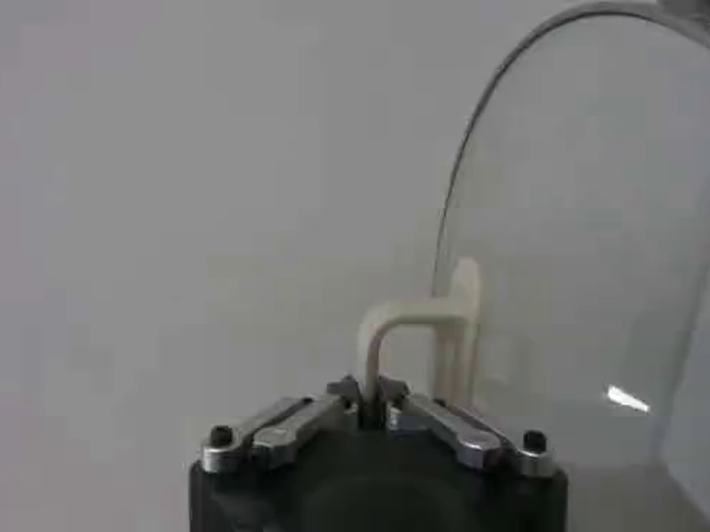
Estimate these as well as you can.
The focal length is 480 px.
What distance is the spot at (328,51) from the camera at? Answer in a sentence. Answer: I'd estimate 0.491 m.
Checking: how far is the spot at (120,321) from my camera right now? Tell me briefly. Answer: Roughly 0.586 m.
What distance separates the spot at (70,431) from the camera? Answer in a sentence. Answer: That's 0.633 m.
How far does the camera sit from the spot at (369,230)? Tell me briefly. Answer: Close to 0.539 m.
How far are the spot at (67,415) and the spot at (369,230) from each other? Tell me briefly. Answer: Somewhere around 0.478 m.
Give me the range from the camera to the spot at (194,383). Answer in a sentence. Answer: Its depth is about 0.603 m.
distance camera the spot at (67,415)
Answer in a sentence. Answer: The spot at (67,415) sits about 0.626 m away.
